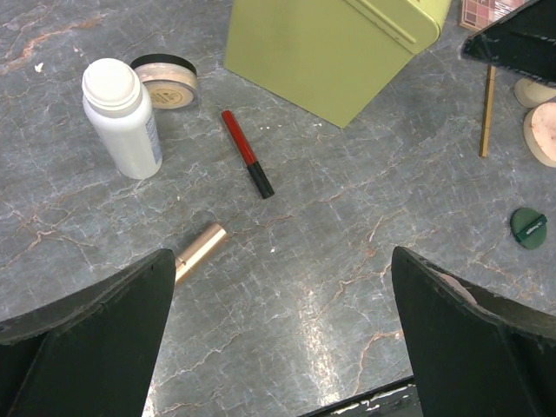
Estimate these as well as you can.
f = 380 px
Q1. If the robot moves its gripper to the right, does the gripper move away from the white bottle cap located at x=110, y=82? Answer yes or no.
A1. yes

Q2. Compared with the gripper, is the white label farther left? Answer yes or no.
A2. yes

